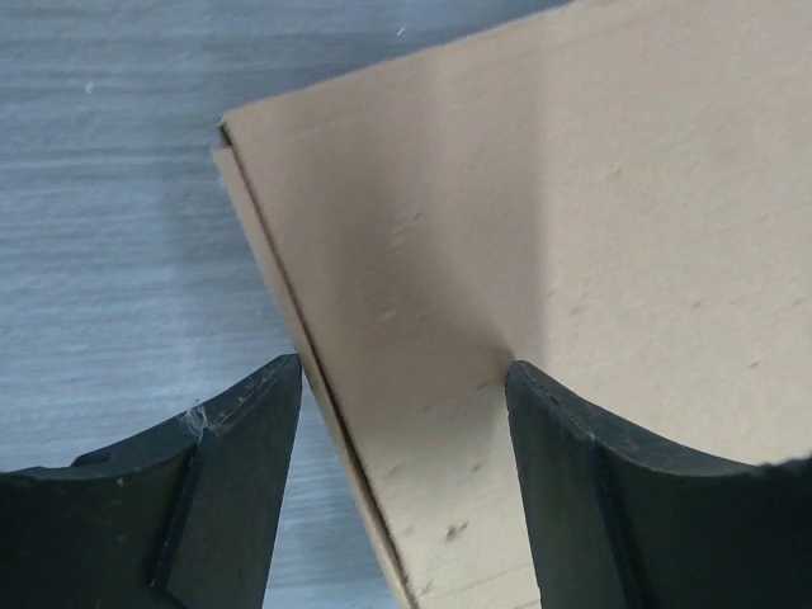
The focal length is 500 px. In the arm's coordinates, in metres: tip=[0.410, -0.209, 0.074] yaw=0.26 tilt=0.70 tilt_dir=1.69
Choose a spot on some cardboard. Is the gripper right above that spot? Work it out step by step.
Cardboard: at (567, 189)
Spot straight below the gripper: (399, 363)
Error right in the image: about 0.047 m
Error up in the image: about 0.051 m
Image right, in the arm's axes = (cos(yaw), sin(yaw)) = (cos(0.26), sin(0.26)) = (0.966, 0.257)
Image up, in the arm's axes = (-sin(yaw), cos(yaw)) = (-0.257, 0.966)
Move = error right * image right + error up * image up = 0.047 * (0.966, 0.257) + 0.051 * (-0.257, 0.966) = (0.032, 0.061) m
Target = tip + move = (0.410, -0.209) + (0.032, 0.061) = (0.442, -0.148) m
Distance to move = sqrt(0.032^2 + 0.061^2) = 0.069 m
Lined up (within 0.02 m)? 0.069 >= 0.02, so no
